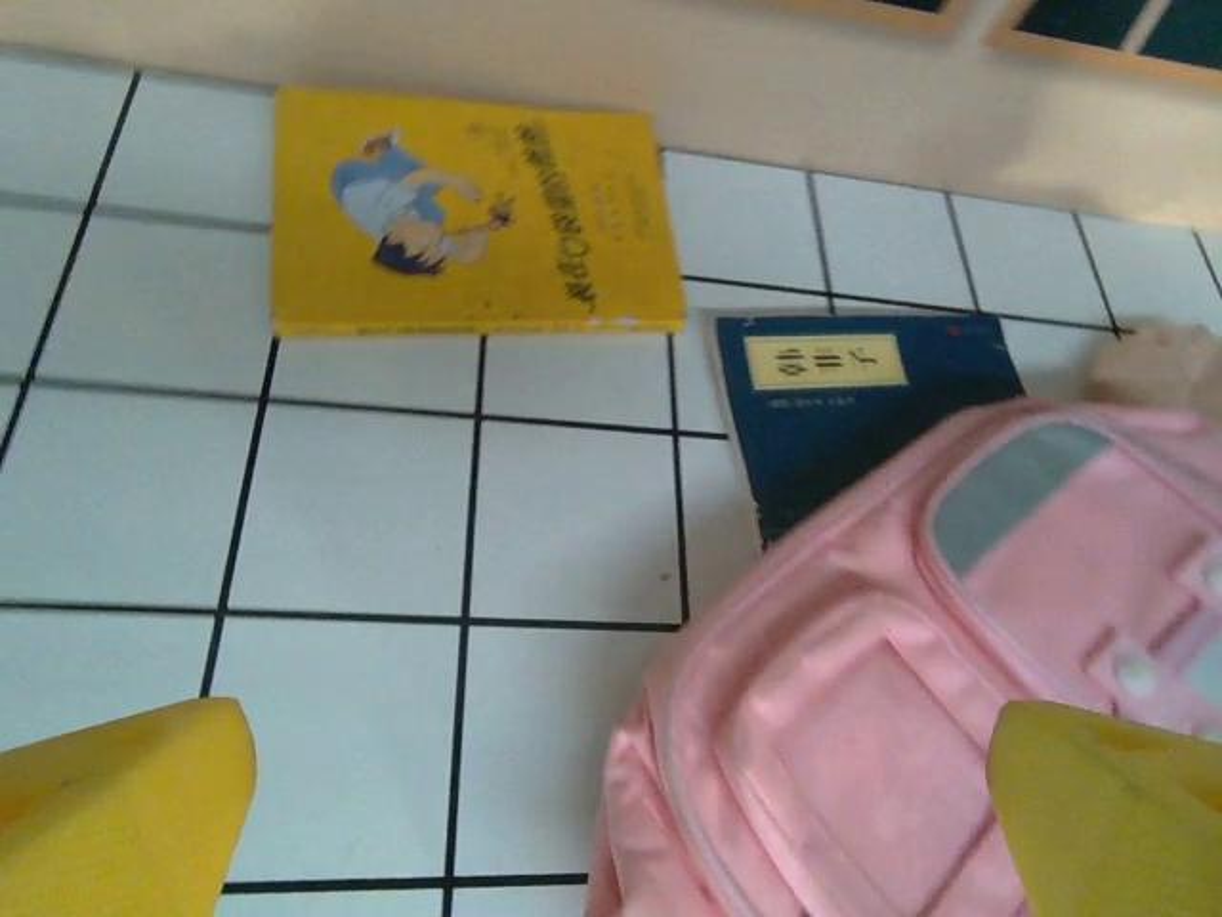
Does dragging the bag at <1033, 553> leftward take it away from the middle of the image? no
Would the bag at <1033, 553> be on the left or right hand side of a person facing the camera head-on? left
